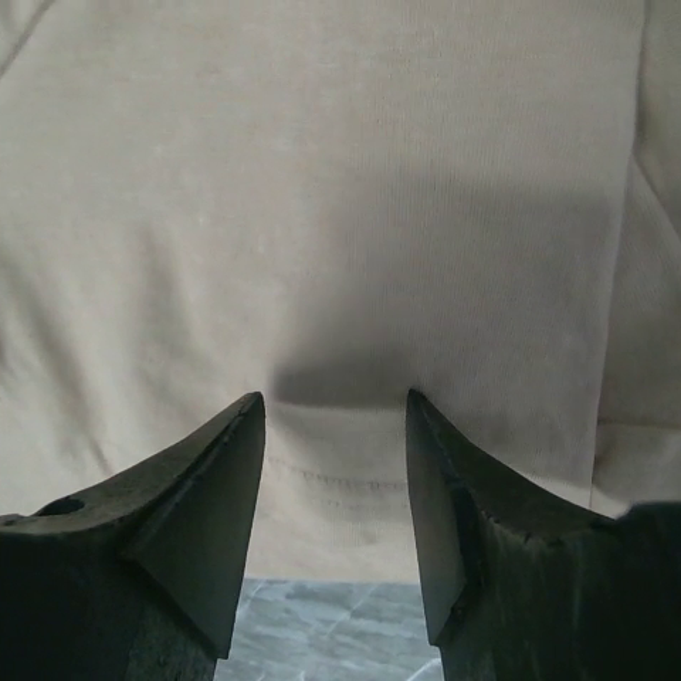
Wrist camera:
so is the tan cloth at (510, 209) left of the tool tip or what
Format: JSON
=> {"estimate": false}
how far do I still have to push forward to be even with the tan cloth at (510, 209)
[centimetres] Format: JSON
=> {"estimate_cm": 1.3}
